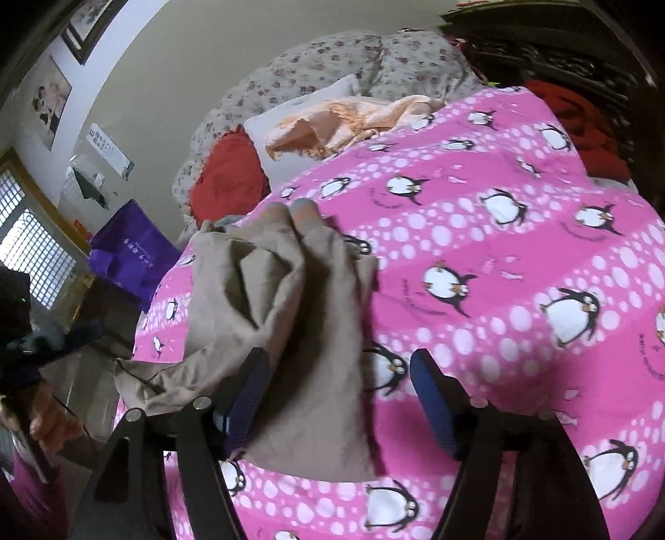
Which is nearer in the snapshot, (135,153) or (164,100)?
(164,100)

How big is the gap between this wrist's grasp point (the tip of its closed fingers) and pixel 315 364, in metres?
0.087

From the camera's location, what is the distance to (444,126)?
34.3 centimetres

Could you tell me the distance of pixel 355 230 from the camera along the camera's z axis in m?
0.298

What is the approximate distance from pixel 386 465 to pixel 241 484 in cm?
16.7

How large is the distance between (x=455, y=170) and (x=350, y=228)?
154 millimetres

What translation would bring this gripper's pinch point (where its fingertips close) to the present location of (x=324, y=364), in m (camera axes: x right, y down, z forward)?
(-0.011, 0.031, 0.076)

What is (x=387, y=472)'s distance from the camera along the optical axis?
0.170 meters

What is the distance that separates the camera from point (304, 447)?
18.3cm

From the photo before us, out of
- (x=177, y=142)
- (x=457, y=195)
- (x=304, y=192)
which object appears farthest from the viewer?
(x=177, y=142)

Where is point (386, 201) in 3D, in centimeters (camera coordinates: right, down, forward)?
(6.0, -10.2, 29.7)

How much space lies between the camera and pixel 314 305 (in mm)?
231

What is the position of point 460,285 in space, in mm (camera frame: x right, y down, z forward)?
(116, 1, 221)

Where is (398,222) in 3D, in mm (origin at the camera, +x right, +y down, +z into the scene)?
(69, -70, 275)

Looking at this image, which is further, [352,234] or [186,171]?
[186,171]

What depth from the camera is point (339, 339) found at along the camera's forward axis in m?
0.210

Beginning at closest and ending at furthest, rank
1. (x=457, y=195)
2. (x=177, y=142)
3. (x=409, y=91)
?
(x=457, y=195)
(x=409, y=91)
(x=177, y=142)

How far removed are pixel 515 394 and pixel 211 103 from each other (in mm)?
1433

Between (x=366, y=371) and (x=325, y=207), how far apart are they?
230mm

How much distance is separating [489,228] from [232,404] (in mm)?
260

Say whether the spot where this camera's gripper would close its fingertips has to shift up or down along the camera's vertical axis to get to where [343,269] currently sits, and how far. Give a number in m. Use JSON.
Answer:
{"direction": "up", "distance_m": 0.050}

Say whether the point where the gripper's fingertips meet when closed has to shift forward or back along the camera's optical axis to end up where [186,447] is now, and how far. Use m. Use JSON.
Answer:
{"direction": "back", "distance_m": 0.078}

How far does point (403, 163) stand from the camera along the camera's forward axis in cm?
31.4

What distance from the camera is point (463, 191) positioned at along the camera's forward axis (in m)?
0.254

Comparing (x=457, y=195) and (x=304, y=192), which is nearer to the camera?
(x=457, y=195)

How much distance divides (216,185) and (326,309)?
0.809m

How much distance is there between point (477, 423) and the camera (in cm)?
6.2
